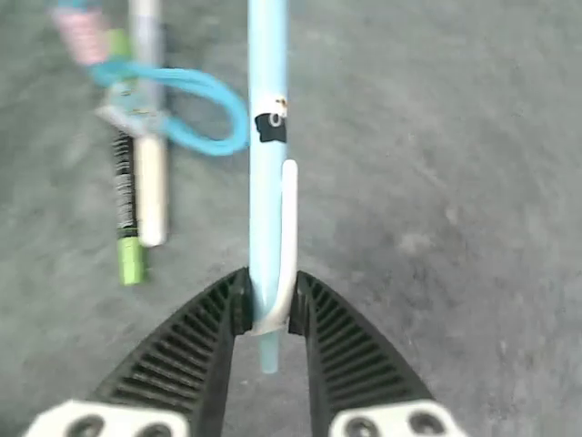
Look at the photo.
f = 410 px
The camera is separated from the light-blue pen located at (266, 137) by 12.3 centimetres.
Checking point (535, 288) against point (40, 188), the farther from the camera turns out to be point (535, 288).
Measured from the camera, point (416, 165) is 27.4 centimetres away.
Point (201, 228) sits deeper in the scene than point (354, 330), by 14.2 centimetres.
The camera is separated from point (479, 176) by 28.6 centimetres.
